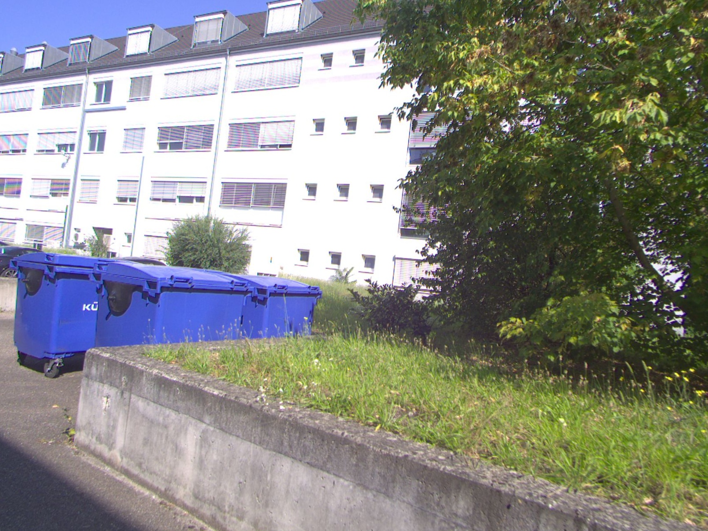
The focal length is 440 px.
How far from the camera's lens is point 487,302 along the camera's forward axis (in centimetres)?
704

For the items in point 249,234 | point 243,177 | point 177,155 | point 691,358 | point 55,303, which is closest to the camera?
point 691,358

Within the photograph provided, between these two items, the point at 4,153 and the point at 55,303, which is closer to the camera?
the point at 55,303

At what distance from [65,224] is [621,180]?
3202 centimetres

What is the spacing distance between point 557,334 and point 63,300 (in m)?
5.00

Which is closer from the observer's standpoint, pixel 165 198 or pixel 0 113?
pixel 165 198

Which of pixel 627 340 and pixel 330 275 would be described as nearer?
pixel 627 340

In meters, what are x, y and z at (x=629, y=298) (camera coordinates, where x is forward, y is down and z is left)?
(4.26, 0.31, -2.67)

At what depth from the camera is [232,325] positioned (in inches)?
175

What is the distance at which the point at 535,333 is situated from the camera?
13.1ft

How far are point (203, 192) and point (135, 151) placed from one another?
608 centimetres

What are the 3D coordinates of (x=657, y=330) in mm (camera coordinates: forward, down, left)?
(4041, 576, -2791)

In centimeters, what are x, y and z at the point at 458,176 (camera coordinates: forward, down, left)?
(464, -90, -110)

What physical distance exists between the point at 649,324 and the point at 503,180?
179 centimetres

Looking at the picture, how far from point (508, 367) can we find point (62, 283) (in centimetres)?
487

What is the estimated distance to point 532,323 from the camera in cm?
396

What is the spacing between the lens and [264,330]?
4.88 metres

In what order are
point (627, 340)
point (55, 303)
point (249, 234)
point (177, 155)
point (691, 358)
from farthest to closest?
point (177, 155) → point (249, 234) → point (55, 303) → point (691, 358) → point (627, 340)

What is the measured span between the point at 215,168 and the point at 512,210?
71.1ft

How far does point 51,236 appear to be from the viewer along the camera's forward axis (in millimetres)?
28732

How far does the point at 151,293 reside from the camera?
143 inches

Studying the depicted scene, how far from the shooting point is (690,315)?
4627 mm

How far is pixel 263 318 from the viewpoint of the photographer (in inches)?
191
